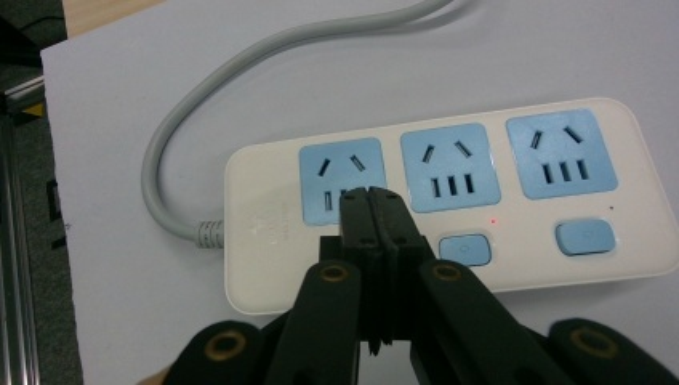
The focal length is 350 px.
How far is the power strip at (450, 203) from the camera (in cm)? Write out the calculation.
Real size ≈ 16.4 cm
Edge pixels: (226, 226), (660, 183)
Size in pixels = √((660 - 226)² + (226 - 183)²) = 436 px
Distance = focal length × real size / size in pixels = 350 × 16.4 / 436 = 13.2 cm
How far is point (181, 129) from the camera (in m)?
0.193
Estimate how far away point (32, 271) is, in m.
0.913
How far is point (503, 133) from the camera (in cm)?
13.7
